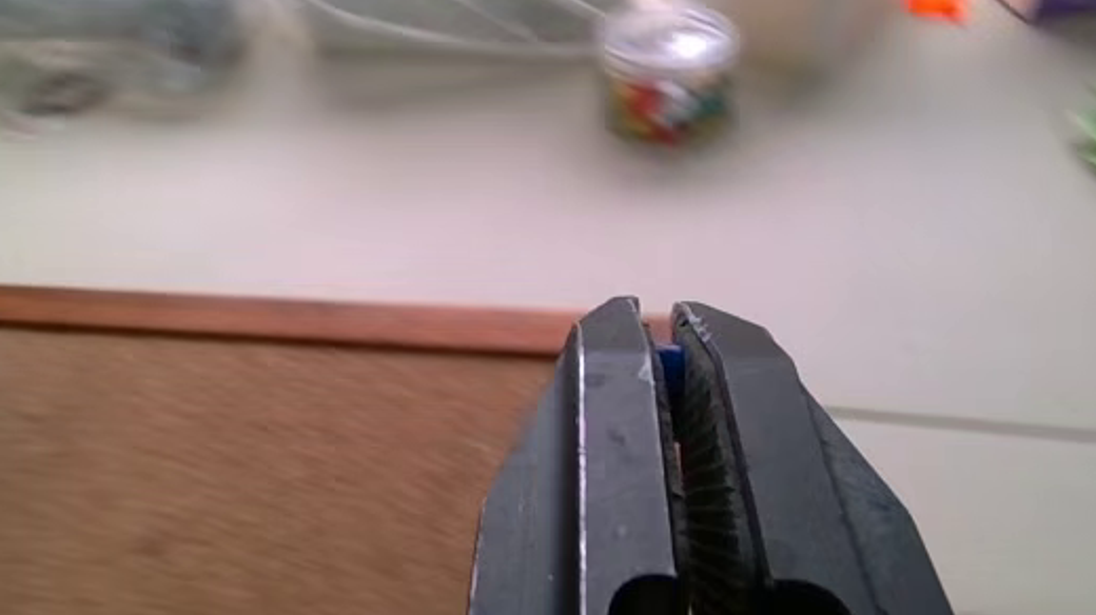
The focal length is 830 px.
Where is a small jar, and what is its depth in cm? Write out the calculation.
Location: (671, 57)
Endpoints: (605, 75), (732, 75)
Apparent size = 732 - 605 = 127 px
True size: about 5.3 cm
Depth = focal length * true size / apparent size = 830 * 5.3 / 127 = 34.6 cm
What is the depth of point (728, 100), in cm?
36.1
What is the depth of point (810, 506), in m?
0.06
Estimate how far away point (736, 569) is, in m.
0.06
